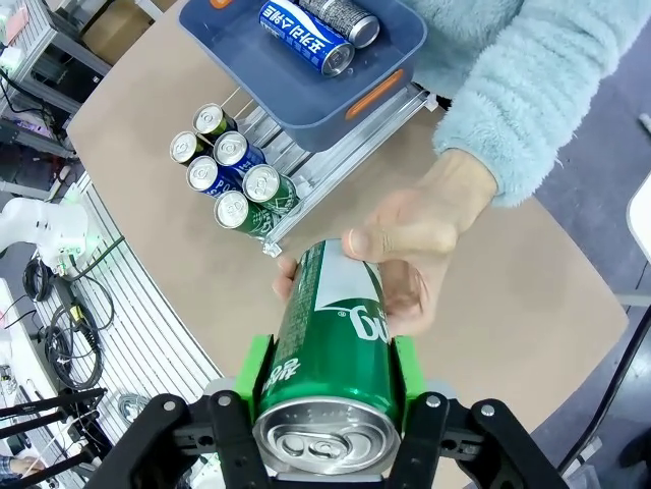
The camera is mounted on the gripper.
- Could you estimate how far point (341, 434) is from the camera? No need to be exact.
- about 4 inches
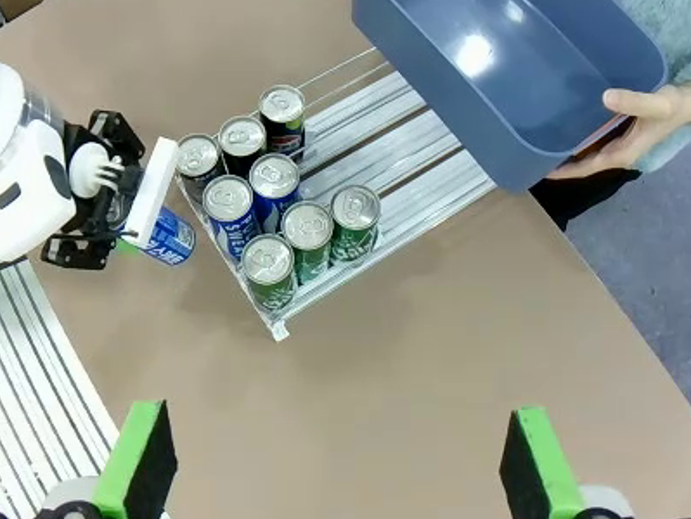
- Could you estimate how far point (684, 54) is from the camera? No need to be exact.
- about 23 inches
